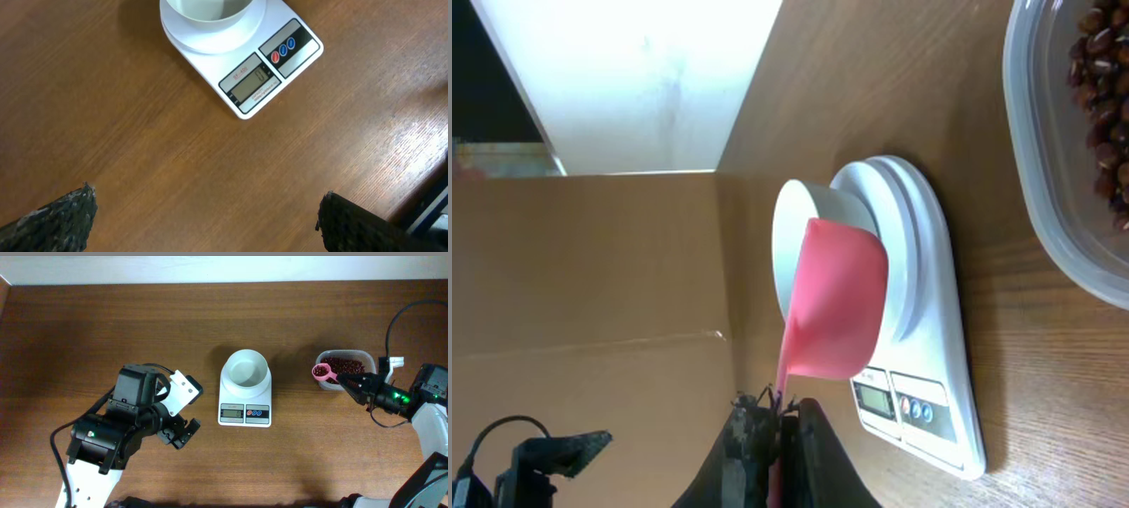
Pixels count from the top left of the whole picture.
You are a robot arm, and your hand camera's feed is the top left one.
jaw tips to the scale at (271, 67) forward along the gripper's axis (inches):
9.9
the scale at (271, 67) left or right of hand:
right
